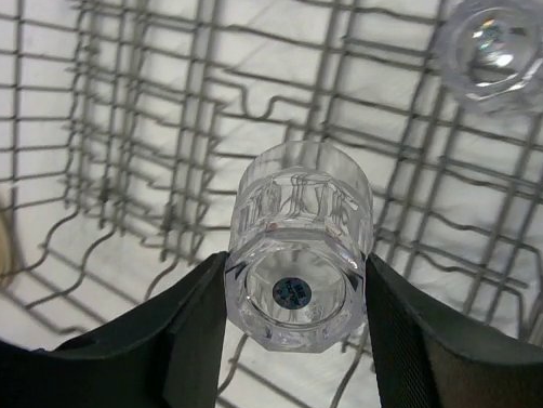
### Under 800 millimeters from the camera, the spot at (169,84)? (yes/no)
Yes.

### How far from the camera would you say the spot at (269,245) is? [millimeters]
Approximately 137 millimeters.

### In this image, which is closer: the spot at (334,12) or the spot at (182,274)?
The spot at (334,12).

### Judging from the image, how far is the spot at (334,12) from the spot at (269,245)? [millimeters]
Approximately 209 millimeters.

